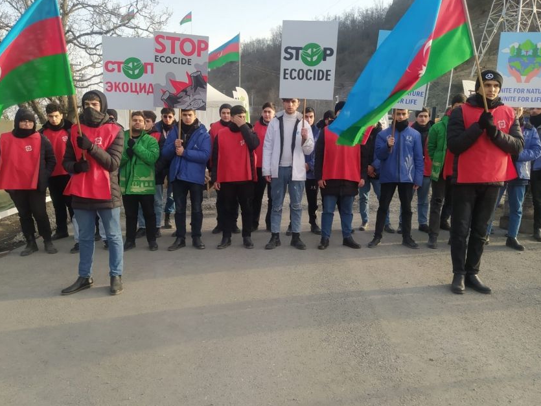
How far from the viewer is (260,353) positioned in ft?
10.8

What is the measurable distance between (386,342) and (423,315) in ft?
2.32

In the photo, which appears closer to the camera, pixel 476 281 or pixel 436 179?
pixel 476 281

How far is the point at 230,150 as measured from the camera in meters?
6.34

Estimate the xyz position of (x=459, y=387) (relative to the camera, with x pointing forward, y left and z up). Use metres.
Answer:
(2.88, -1.30, -1.27)

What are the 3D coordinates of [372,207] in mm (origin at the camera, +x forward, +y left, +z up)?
(9474, -2341, -95)

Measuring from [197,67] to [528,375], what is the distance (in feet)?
17.8

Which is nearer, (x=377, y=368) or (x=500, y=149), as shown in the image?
(x=377, y=368)

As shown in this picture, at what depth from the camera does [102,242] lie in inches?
259

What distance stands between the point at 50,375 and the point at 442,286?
13.0ft

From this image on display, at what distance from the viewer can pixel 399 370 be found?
308 centimetres

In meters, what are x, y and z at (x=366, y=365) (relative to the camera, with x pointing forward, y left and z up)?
(3.15, -0.73, -1.23)

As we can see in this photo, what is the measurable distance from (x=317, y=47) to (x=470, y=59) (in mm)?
37175

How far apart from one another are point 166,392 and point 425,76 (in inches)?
148

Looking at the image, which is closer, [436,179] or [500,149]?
[500,149]

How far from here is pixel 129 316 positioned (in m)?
3.99

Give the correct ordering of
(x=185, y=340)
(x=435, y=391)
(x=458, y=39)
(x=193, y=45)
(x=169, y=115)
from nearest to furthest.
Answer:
(x=435, y=391), (x=185, y=340), (x=458, y=39), (x=193, y=45), (x=169, y=115)

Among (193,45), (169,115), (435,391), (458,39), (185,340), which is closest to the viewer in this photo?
(435,391)

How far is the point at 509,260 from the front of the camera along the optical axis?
5673mm

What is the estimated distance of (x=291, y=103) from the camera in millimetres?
6146

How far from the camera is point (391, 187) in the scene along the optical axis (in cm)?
636

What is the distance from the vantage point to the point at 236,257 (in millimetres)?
5860

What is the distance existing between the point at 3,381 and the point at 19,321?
1.06 meters
